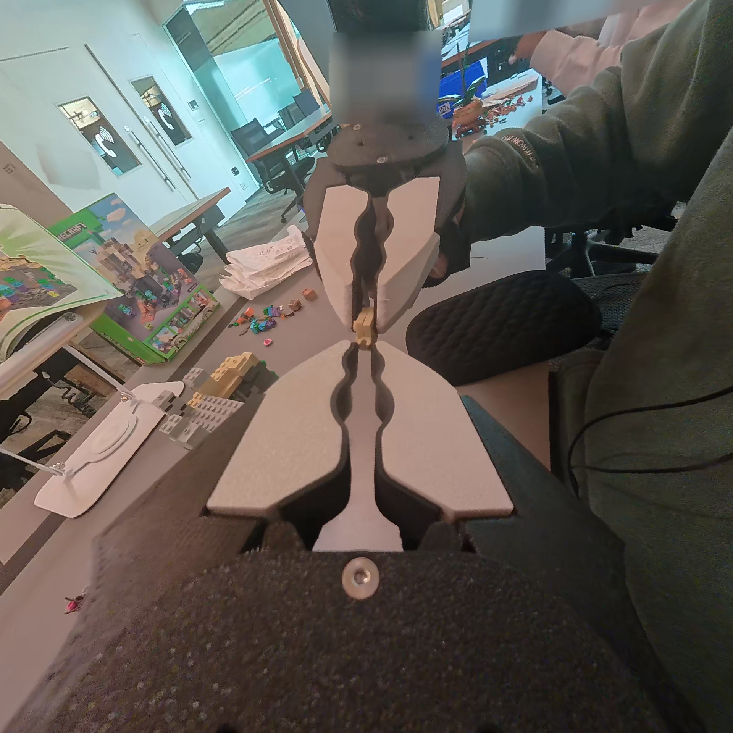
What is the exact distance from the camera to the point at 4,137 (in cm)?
329.5

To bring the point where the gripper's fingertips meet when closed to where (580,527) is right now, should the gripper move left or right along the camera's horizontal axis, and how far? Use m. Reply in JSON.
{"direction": "right", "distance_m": 0.044}

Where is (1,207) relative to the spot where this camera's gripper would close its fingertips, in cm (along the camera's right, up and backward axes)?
(-50.6, 21.2, -28.4)

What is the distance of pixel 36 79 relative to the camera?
348.0 cm

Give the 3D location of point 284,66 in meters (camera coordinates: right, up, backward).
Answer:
(-1.323, 4.829, -4.946)

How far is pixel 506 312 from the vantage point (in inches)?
12.60

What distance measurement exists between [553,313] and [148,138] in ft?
20.456

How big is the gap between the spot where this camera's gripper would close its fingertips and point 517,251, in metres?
0.371

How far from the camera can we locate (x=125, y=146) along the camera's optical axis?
422.0 cm

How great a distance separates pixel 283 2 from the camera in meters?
0.773

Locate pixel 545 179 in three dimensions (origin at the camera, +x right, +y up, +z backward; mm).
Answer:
(160, 167, -274)

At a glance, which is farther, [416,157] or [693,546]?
[416,157]

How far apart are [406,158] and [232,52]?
6.992 metres

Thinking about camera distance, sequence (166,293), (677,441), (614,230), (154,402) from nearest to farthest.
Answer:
1. (677,441)
2. (154,402)
3. (166,293)
4. (614,230)

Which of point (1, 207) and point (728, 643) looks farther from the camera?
point (1, 207)

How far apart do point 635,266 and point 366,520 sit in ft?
4.389

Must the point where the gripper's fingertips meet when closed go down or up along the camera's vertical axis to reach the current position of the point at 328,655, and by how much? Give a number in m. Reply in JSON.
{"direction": "down", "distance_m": 0.048}

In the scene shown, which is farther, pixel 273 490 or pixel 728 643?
pixel 728 643

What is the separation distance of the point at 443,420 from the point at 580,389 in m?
0.198

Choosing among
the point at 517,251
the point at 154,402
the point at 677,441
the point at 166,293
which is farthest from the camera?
the point at 166,293

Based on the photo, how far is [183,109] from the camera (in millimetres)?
4855

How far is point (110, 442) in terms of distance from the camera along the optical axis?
473mm

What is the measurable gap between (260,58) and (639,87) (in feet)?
22.487

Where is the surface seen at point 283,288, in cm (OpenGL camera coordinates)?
(-17.4, 16.5, -64.6)

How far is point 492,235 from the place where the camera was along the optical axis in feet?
0.956

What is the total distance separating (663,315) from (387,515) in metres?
0.214

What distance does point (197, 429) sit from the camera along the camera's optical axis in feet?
0.794
